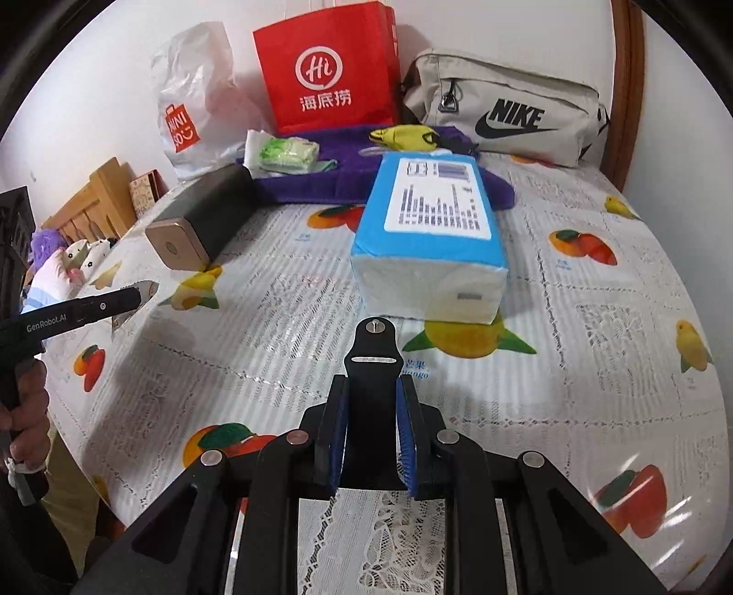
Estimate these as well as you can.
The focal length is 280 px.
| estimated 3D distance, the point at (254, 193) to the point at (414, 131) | 20 cm |
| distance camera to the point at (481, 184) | 19 cm |
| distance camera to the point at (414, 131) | 27 cm |
